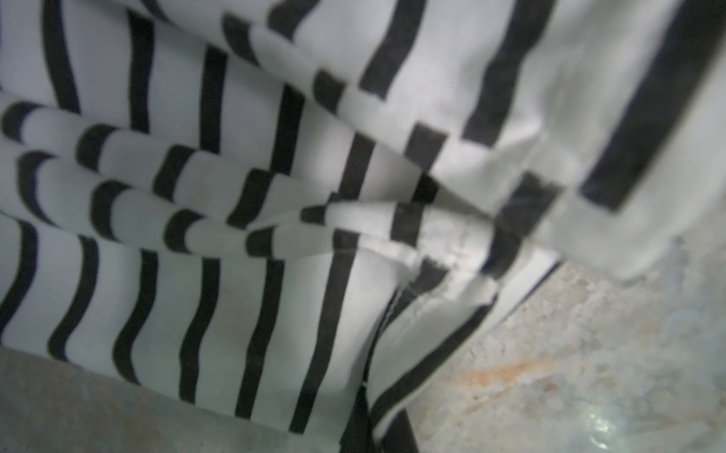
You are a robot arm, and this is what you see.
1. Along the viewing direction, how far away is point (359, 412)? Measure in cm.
approx. 7.7 cm
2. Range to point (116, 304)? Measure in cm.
approx. 8.6 cm
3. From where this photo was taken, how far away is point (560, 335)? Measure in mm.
approx. 81 mm
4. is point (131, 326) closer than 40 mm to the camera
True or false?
false
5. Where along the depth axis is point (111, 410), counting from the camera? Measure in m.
approx. 0.112 m
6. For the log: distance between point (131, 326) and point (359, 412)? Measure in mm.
approx. 72 mm
